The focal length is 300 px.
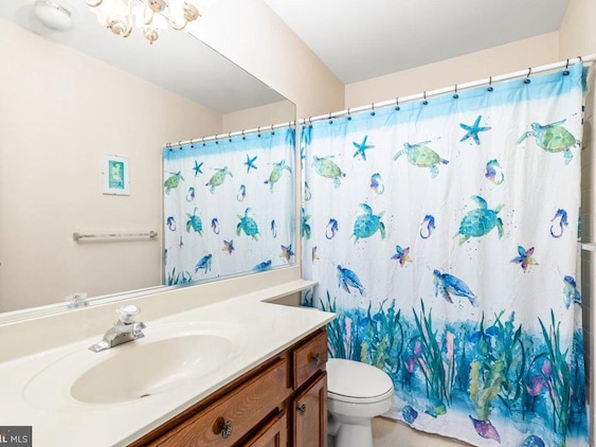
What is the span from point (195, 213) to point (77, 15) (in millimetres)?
778

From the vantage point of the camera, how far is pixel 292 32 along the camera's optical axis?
1.98 m

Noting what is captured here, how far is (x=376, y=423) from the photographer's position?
5.87 feet

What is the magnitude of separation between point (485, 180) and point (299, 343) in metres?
1.27

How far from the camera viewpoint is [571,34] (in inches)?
68.0

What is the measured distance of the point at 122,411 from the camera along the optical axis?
564mm

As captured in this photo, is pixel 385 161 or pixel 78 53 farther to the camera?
pixel 385 161

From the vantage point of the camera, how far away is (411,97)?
170 cm

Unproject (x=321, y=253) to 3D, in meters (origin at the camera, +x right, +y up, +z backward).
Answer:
(0.15, -0.20, -1.97)

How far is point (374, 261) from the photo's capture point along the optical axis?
5.99 feet

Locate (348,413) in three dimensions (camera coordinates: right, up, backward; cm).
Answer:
(23, -85, -134)

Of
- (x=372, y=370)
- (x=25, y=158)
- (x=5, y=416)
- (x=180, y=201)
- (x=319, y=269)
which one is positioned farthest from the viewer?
(x=319, y=269)

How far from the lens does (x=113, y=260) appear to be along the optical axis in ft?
3.42

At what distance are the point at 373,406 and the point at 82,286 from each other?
125 centimetres

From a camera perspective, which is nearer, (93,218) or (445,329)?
(93,218)

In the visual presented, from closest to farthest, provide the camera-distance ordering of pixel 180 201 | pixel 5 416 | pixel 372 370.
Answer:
pixel 5 416, pixel 180 201, pixel 372 370

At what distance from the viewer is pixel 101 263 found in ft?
3.30

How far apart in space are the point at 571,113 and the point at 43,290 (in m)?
2.17

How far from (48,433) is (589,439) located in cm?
208

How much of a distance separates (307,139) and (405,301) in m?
1.20

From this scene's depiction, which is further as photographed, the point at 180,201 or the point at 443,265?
the point at 443,265

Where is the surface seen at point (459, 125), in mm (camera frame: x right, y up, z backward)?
(867, 524, -1605)

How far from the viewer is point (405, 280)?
1.74 metres
